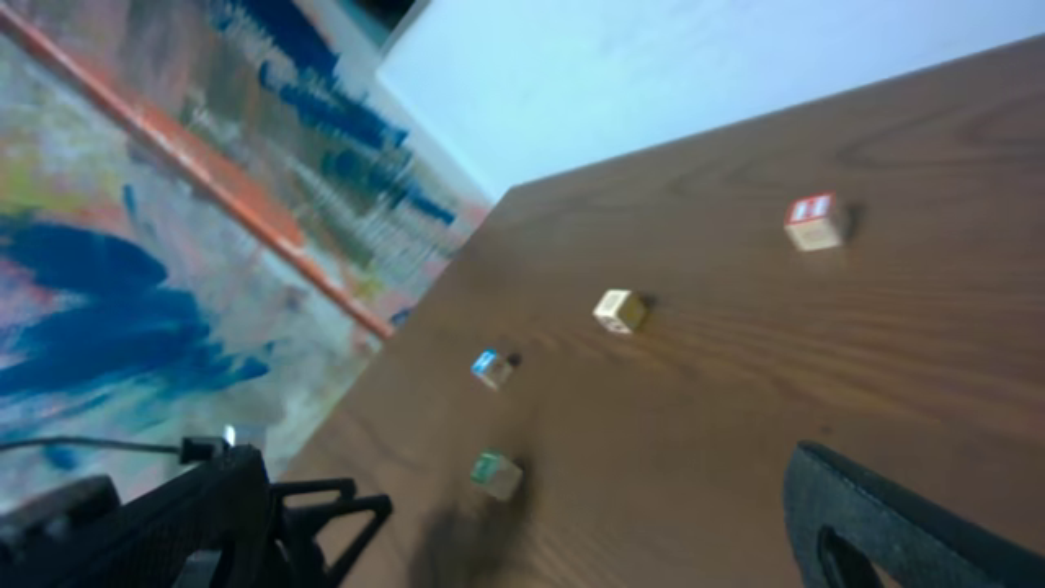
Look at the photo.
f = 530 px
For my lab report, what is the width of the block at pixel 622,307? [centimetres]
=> 3.9
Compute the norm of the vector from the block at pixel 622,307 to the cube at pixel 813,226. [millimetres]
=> 170
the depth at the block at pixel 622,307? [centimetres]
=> 49.0
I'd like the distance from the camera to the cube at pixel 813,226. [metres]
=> 0.392
